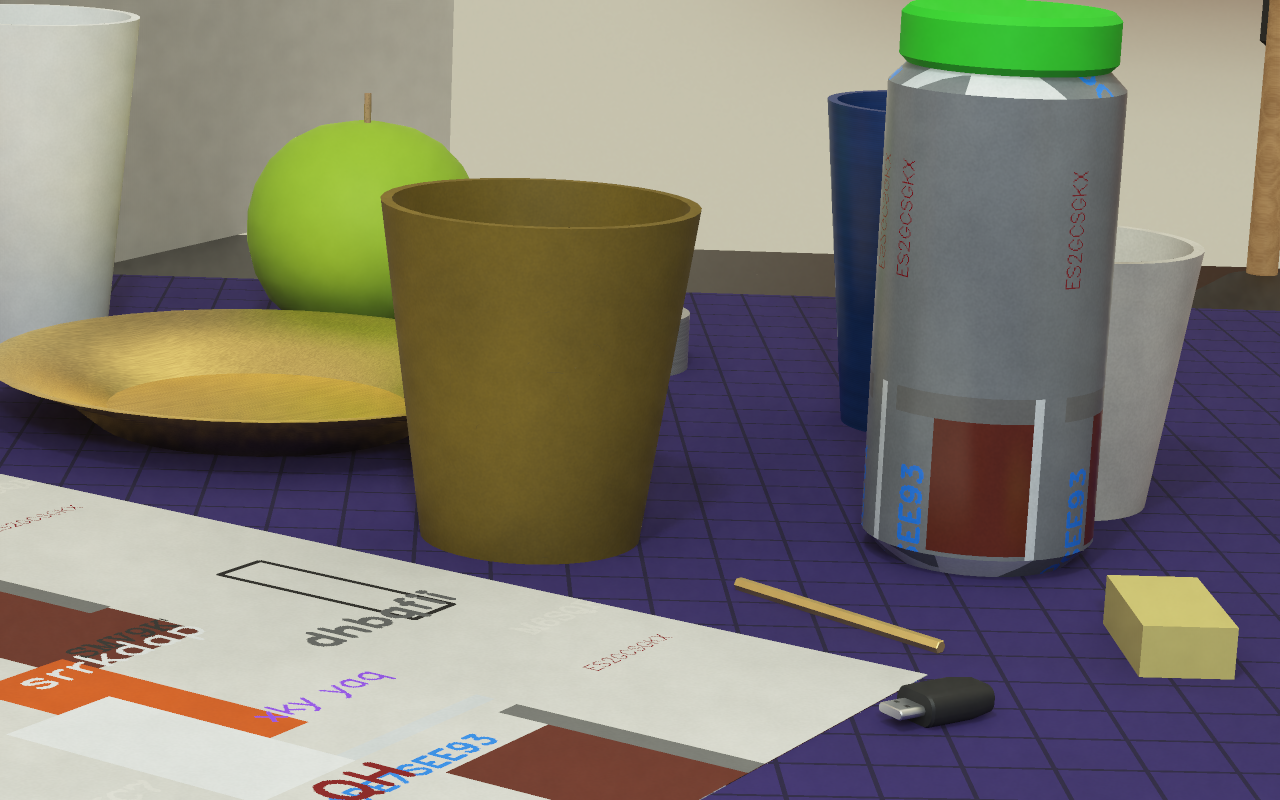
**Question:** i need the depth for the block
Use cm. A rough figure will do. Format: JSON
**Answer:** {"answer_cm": 71}

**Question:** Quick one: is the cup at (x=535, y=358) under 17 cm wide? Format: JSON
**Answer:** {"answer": true}

